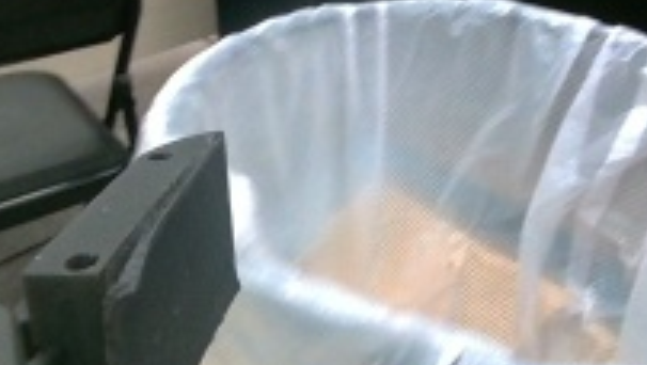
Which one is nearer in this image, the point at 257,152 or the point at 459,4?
the point at 257,152

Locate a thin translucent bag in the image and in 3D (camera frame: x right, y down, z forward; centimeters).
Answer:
[475,228], at (8.4, 2.5, 37.7)

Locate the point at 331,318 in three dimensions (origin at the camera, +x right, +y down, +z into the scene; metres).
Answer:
(0.002, 0.029, 0.152)

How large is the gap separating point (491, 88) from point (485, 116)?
0.015 meters

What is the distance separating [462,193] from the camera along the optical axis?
0.369 metres

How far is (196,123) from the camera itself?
24.5cm

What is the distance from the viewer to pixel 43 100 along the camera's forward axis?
124.5 centimetres

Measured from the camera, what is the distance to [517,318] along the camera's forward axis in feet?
1.266

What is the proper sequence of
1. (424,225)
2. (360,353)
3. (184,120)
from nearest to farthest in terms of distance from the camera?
(360,353) → (184,120) → (424,225)

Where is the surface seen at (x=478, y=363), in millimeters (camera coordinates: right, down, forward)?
(33, 38, 145)

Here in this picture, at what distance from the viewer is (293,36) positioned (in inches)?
11.78

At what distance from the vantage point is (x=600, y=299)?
1.142 ft

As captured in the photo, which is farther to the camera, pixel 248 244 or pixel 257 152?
pixel 257 152

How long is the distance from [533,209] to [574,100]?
0.205 ft

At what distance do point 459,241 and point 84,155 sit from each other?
865 mm

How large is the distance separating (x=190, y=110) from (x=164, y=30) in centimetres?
169.2

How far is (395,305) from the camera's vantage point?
15.87 inches

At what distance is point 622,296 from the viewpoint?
334mm
